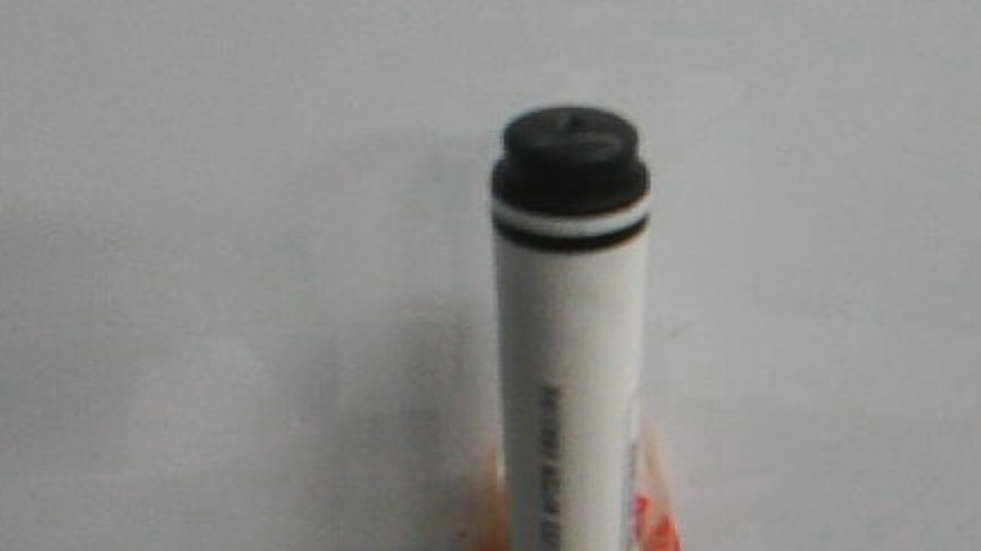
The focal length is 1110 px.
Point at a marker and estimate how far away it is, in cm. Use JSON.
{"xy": [570, 176], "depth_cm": 10.6}
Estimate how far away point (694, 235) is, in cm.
13.5
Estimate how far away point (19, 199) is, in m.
0.11
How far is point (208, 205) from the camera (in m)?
0.12
